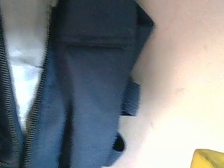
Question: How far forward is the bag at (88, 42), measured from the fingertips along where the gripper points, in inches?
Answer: 3.7

